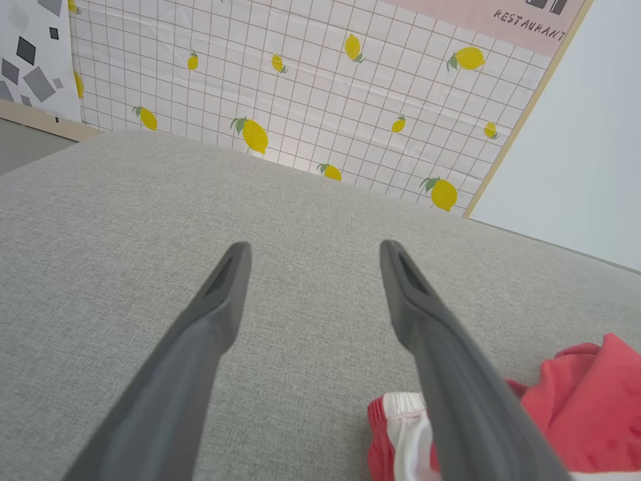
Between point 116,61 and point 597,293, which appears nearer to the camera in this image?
point 597,293

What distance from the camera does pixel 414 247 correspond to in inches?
14.21

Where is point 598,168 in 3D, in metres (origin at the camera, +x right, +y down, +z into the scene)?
(0.848, -0.219, 1.004)

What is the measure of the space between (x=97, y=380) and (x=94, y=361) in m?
0.013

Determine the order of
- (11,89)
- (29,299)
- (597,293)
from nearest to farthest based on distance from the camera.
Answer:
(29,299), (597,293), (11,89)

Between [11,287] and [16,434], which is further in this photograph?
[11,287]

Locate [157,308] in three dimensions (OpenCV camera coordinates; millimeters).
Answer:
(-111, 47, 218)

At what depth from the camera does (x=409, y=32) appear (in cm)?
75.9

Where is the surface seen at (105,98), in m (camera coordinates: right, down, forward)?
(-0.652, -0.432, 0.924)

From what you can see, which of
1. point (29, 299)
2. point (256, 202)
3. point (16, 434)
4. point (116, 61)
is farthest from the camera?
point (116, 61)

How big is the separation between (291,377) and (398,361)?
0.262ft

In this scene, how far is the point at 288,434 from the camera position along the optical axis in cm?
18.3

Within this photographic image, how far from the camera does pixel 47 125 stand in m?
0.997

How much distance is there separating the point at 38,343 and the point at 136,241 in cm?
10.2

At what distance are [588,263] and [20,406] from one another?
63.2 centimetres

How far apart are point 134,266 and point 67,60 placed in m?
1.019

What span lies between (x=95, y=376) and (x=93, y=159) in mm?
279

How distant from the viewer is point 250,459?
0.170 meters

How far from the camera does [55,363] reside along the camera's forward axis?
176 mm

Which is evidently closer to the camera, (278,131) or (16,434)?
(16,434)

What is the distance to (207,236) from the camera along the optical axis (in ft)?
0.938

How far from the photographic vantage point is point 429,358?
0.073m

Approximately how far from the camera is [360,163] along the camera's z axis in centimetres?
94.9
